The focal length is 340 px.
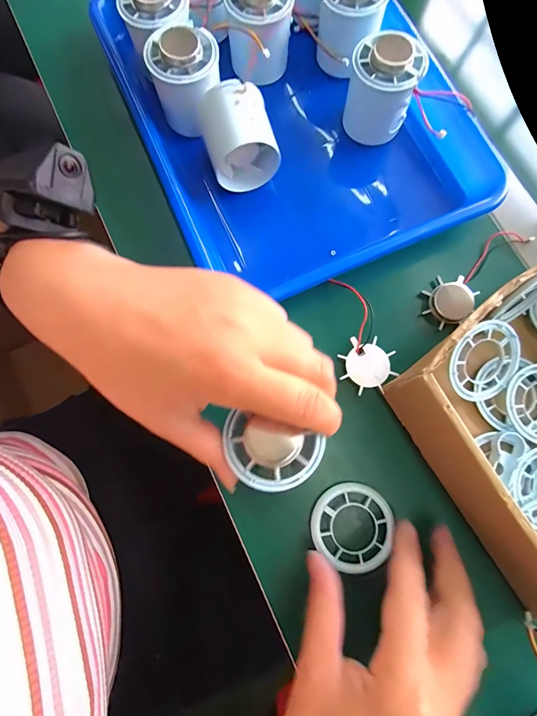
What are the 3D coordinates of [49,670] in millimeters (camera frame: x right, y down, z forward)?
(-110, 157, 169)

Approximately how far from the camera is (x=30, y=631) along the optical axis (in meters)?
0.168

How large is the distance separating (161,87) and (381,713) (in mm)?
407

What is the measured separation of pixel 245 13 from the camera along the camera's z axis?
258 millimetres

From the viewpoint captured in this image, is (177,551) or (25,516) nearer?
(25,516)

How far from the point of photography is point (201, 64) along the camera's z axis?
0.250m

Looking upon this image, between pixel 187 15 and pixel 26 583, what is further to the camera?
pixel 187 15

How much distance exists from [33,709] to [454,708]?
0.653ft

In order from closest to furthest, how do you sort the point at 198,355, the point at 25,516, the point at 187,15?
1. the point at 198,355
2. the point at 25,516
3. the point at 187,15

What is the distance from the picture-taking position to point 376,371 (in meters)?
0.252

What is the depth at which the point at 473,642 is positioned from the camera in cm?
17.5

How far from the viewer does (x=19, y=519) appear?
0.187 m

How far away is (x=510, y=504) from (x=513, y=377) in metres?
0.108

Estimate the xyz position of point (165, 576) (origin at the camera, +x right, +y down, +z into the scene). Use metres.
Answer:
(-0.116, 0.246, 0.380)

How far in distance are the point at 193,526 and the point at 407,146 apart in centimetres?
46.0

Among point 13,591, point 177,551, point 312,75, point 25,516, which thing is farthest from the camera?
point 177,551

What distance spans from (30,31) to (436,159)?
44.0cm

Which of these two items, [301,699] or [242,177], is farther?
[242,177]

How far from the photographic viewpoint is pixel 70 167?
0.174 m

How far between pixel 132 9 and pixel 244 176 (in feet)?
0.485

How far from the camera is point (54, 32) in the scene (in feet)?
1.206

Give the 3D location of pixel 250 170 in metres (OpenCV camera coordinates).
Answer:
(-0.015, -0.155, 0.278)

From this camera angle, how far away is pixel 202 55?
0.250 m
